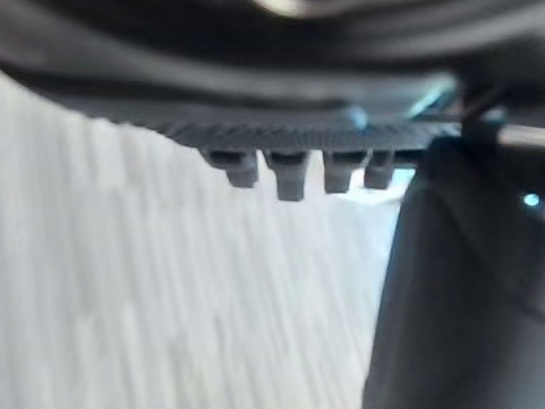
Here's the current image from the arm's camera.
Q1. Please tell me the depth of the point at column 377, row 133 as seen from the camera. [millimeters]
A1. The z-distance from the camera to the point at column 377, row 133 is 61 millimeters.

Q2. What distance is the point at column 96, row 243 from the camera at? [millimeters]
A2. The point at column 96, row 243 has a depth from the camera of 818 millimeters.

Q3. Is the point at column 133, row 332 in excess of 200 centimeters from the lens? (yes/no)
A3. No.

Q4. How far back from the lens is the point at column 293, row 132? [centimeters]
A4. The point at column 293, row 132 appears at a camera distance of 6.1 centimeters.

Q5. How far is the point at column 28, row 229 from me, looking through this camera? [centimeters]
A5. In camera coordinates, the point at column 28, row 229 has a depth of 75.3 centimeters.

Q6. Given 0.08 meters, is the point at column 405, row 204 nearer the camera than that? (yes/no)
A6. Yes.

